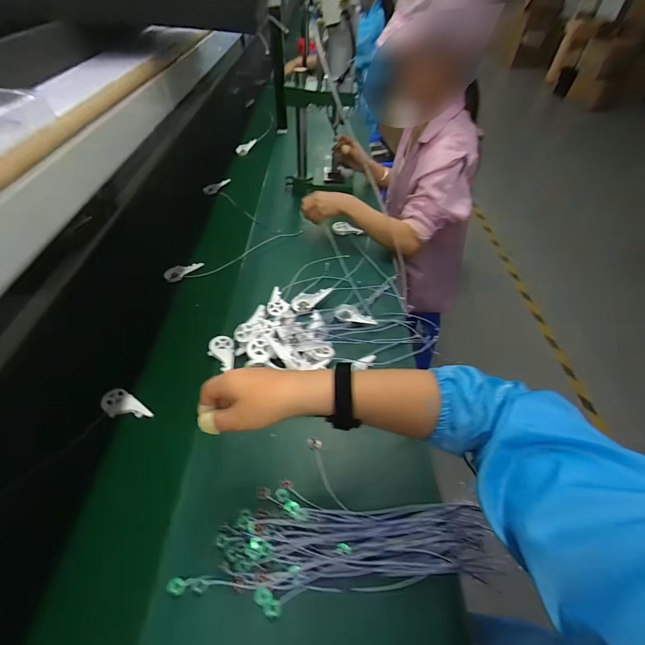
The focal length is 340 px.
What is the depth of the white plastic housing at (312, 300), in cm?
76.1
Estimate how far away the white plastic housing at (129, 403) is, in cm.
59.3
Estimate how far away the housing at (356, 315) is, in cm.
73.7
